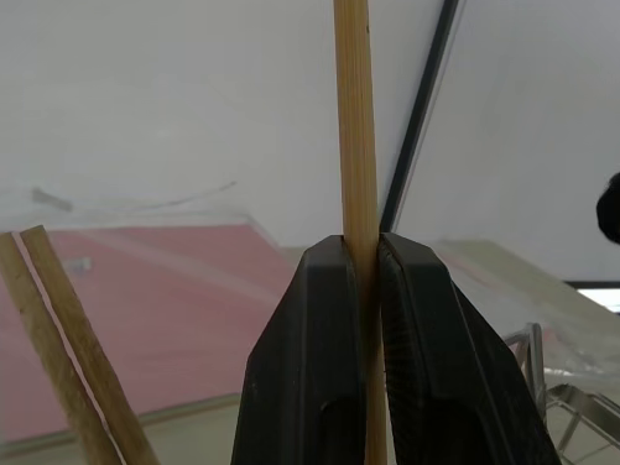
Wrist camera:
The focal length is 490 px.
What's the difference between how far the point at 26,196 is and how far the point at 354,292 is from the camera?
(a) 199.4 cm
(b) 54.6 cm
(c) 380.9 cm
(d) 104.3 cm
Answer: (b)
What distance separates the point at 102,371 from the camera?
(a) 6.1 cm
(b) 12.4 cm
(c) 25.2 cm
Answer: (b)
Check whether the distance from the camera to the point at 350,188 exceeds 5 cm.
(a) Yes
(b) No
Answer: (a)
Would the point at 438,290 be more than 5 cm from the camera in this shot?
(a) No
(b) Yes
Answer: (b)
Give the 3D distance separating the point at 26,196 and the point at 383,294.
(a) 106.4 cm
(b) 65.5 cm
Answer: (b)
What is the distance between the camera and the point at 321,255?
(a) 8.2 cm
(b) 2.8 cm
(c) 4.8 cm
(d) 1.6 cm
Answer: (a)
From this vantage point, how far off is the point at 383,294?
(a) 8.3 cm
(b) 2.3 cm
(c) 4.4 cm
Answer: (a)
